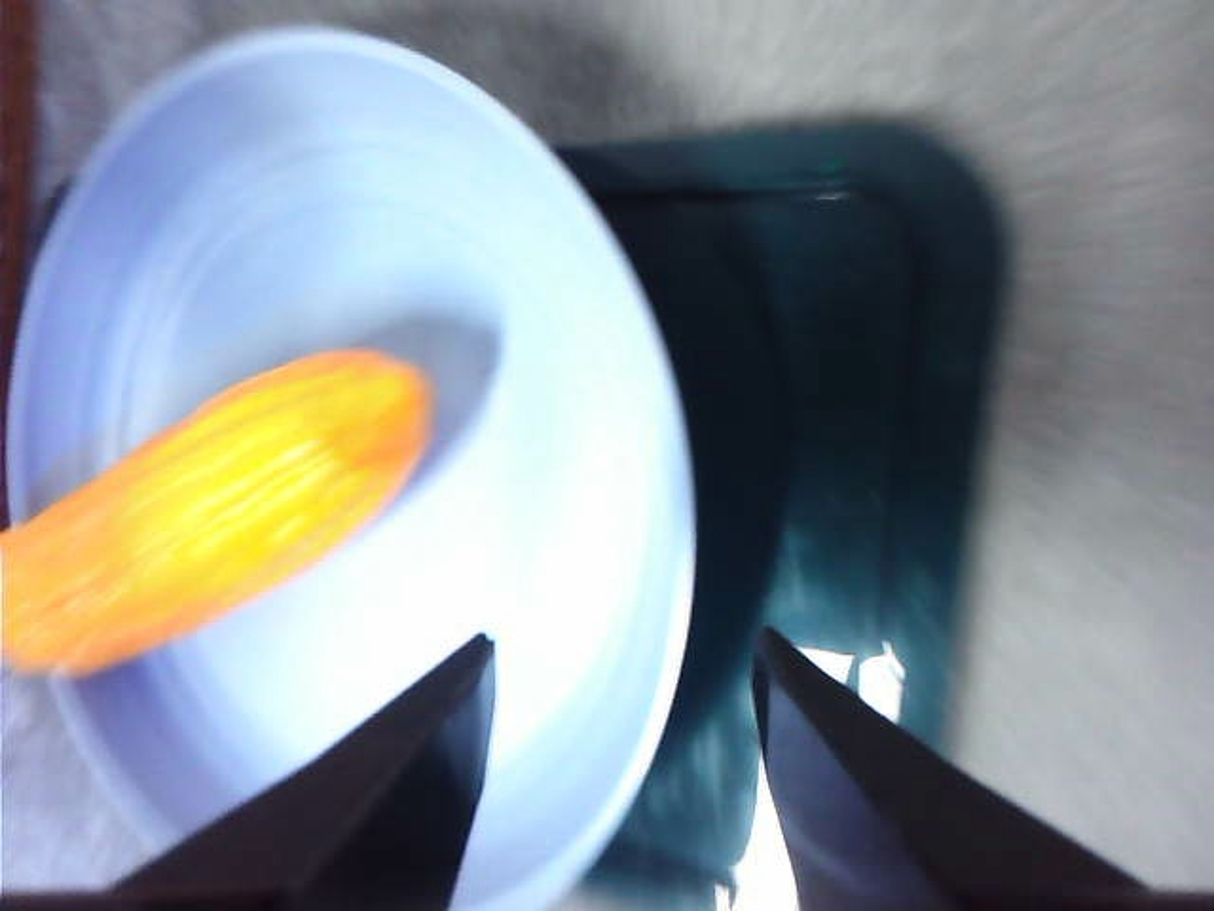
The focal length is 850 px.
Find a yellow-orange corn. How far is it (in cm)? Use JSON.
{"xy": [211, 501], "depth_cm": 17.8}
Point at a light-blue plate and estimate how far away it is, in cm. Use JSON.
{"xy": [552, 380], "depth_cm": 18.4}
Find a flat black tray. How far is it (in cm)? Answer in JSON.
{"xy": [835, 380], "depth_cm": 16.3}
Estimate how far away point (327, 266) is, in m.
0.210
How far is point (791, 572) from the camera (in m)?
0.170
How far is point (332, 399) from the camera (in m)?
0.171
